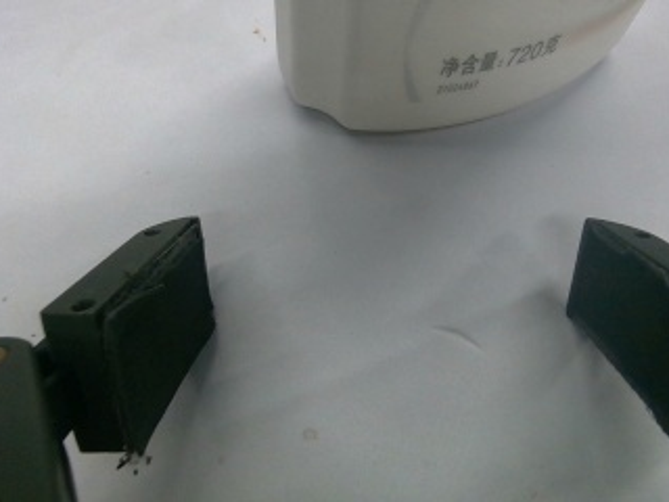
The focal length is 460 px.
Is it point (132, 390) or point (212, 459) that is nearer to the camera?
point (132, 390)

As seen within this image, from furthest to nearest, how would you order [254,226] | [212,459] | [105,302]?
1. [254,226]
2. [212,459]
3. [105,302]

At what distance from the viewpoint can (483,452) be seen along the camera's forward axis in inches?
3.53

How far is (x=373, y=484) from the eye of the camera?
89 millimetres

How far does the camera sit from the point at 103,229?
0.372ft

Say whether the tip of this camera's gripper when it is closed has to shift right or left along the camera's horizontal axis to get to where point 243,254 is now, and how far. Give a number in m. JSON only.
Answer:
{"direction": "left", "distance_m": 0.033}

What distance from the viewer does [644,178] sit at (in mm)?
114

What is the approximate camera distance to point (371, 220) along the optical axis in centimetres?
11.2

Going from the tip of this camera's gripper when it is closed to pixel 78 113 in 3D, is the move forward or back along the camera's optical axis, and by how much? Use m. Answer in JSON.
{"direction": "forward", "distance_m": 0.021}

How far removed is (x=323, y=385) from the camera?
9.6cm

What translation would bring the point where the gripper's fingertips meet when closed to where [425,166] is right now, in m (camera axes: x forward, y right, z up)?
(0.011, 0.013, 0.018)

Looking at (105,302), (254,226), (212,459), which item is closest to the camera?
(105,302)

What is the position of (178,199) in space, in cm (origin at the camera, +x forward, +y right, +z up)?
(11.6, -3.9, 1.3)

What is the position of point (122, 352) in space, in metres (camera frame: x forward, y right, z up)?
(0.065, -0.030, -0.014)

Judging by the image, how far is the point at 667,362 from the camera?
65mm

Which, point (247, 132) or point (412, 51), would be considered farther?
point (247, 132)

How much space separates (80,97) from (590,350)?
0.483 feet

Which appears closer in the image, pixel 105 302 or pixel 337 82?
pixel 105 302

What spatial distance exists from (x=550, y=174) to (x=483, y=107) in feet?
0.082

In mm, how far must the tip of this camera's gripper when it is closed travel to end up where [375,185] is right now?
15

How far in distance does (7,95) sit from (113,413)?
0.111m

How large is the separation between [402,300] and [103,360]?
0.062m

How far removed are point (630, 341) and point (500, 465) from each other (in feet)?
0.117

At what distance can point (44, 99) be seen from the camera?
0.131 meters

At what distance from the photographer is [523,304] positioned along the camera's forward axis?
0.102m

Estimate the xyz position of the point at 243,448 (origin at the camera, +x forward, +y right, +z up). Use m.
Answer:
(0.092, -0.018, -0.040)

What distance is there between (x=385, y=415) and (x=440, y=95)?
7.3 cm
